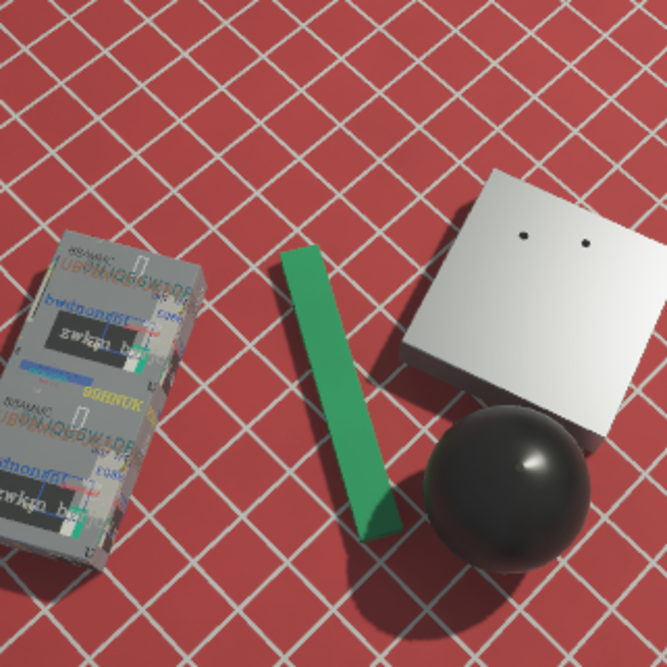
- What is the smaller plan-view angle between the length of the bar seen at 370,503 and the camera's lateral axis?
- Roughly 75°
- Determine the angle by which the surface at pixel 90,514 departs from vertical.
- Roughly 90°
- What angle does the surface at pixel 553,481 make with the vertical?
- Roughly 65°
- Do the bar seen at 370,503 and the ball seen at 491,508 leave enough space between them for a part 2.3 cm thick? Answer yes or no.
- No
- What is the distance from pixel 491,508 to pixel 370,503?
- Roughly 6.9 cm
